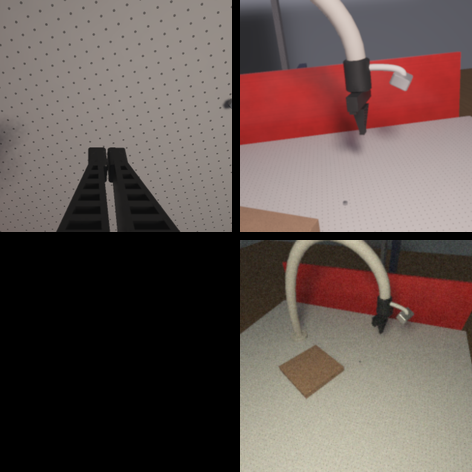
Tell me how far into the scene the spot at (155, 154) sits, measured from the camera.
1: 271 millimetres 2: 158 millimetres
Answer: 1
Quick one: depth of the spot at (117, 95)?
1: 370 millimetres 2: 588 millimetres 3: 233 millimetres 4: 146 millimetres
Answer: 3
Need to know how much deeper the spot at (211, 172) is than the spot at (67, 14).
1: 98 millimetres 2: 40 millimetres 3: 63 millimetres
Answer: 1
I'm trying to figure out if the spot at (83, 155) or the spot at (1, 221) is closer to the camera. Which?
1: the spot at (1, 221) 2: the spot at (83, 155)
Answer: 2
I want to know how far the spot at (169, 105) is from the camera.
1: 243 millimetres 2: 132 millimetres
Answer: 1
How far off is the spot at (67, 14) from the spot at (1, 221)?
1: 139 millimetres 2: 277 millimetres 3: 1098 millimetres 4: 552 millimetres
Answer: 2
